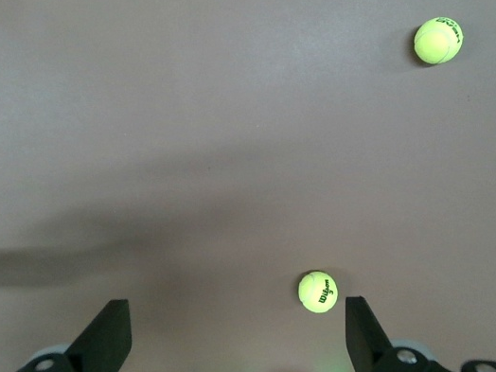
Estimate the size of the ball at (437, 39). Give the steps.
Real size ~ 6.5 cm
Opposite edges: (422, 24), (454, 56)
Apparent size = sqrt((454 - 422)**2 + (56 - 24)**2) = 45 px
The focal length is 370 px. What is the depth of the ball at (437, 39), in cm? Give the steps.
Depth = focal length * real size / apparent size = 370 * 6.5 / 45 = 53.4 cm
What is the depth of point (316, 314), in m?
0.685
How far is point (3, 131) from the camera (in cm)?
61.9
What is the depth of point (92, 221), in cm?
65.2
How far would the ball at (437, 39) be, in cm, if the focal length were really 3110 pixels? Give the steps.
Depth = focal length * real size / apparent size = 3110 * 6.5 / 45 = 449.2 cm
